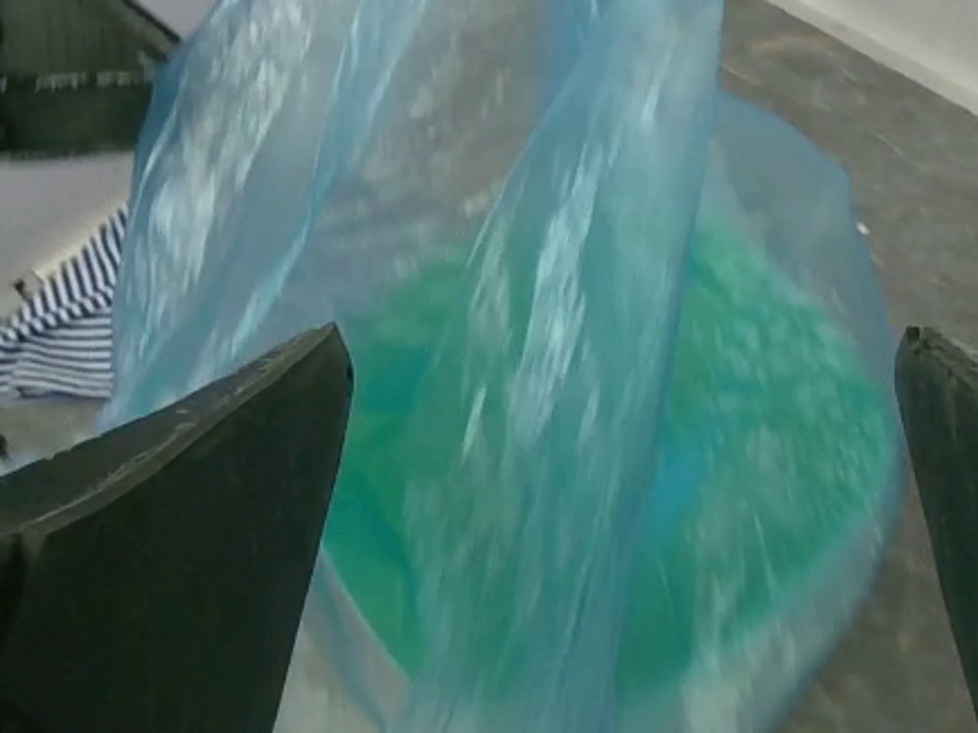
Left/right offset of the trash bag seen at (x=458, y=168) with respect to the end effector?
Left: 41 mm
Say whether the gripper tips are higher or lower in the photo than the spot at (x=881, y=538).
Higher
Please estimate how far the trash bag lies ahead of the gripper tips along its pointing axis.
Approximately 83 mm
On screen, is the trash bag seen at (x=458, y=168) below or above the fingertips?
Above
